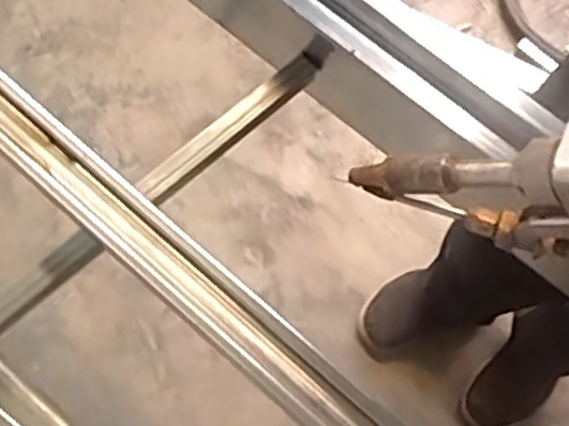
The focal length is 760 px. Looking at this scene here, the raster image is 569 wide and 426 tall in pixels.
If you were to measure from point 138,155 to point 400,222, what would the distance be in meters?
0.485

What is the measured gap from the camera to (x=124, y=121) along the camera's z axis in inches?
55.08

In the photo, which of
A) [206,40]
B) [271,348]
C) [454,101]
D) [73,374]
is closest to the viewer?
[271,348]

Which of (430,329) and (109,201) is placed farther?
(430,329)

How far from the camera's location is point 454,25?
4.925 feet

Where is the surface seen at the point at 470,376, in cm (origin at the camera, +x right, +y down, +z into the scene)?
(31.0, 27.2, 128.4)

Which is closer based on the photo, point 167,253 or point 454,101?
point 167,253

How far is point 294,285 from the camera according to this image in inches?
52.44

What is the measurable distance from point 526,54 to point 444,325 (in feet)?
1.859

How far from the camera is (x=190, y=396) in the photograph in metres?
1.280

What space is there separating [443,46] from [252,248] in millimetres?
543

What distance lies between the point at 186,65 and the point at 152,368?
0.562 m

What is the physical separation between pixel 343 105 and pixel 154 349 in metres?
0.759

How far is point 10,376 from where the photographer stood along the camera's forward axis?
57.2 cm

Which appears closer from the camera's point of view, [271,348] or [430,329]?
[271,348]

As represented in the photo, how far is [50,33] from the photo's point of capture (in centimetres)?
145.9

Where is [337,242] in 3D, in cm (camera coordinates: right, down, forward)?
(9.3, 5.2, 135.9)

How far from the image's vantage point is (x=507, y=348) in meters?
1.292

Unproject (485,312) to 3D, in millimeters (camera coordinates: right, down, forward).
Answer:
(337, 166, 1291)

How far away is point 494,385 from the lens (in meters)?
1.283

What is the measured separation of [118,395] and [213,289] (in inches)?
33.61

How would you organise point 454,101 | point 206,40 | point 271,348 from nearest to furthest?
1. point 271,348
2. point 454,101
3. point 206,40

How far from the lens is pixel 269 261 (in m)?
1.351
